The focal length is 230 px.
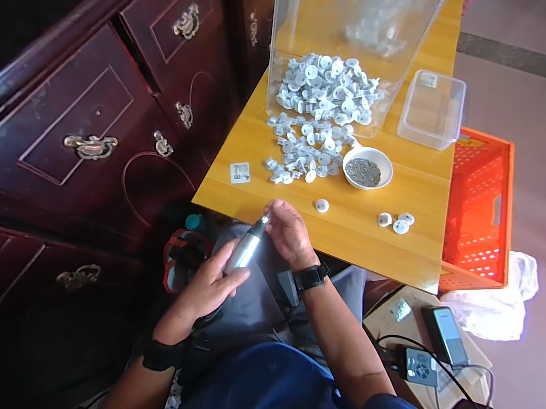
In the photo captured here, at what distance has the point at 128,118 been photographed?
459 mm

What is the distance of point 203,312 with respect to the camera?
1.136 feet

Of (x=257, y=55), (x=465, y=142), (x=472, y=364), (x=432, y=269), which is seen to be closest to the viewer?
(x=432, y=269)

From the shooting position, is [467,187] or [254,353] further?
[467,187]

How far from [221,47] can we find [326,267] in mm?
662

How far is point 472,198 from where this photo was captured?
3.054ft

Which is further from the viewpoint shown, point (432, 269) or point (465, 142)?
point (465, 142)

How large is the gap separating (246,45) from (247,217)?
54.4cm

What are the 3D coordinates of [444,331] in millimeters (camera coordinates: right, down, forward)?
(426, 317, 572)

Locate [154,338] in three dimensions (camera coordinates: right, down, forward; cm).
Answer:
(-17.2, 19.4, 33.3)

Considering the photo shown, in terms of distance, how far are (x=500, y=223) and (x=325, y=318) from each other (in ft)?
2.517

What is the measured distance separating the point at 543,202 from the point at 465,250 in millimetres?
541

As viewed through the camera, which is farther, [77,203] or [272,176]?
[272,176]

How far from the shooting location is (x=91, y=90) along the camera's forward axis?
0.374 m

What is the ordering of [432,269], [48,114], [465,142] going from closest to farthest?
[48,114] < [432,269] < [465,142]

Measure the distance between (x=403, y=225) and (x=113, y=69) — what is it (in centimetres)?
65.1

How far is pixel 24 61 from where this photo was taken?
271 mm

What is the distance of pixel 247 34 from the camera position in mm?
683

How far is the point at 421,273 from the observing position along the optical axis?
1.677 feet

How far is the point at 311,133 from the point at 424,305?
573mm

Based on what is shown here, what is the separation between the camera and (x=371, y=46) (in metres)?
0.739

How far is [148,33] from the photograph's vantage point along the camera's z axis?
0.421m

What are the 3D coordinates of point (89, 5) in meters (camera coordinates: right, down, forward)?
(-0.245, -0.266, 0.307)
